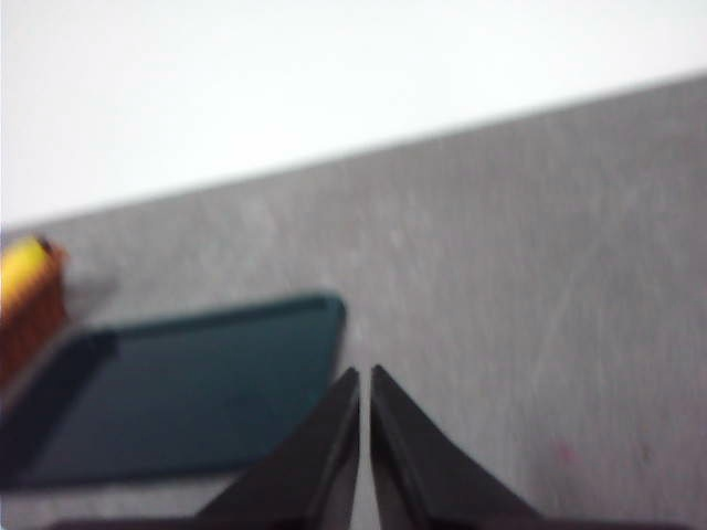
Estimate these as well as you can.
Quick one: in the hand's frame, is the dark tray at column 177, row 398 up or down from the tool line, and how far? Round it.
down 15cm
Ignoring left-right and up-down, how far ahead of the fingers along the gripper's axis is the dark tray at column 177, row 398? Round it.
around 20cm
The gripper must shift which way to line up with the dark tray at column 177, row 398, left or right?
left
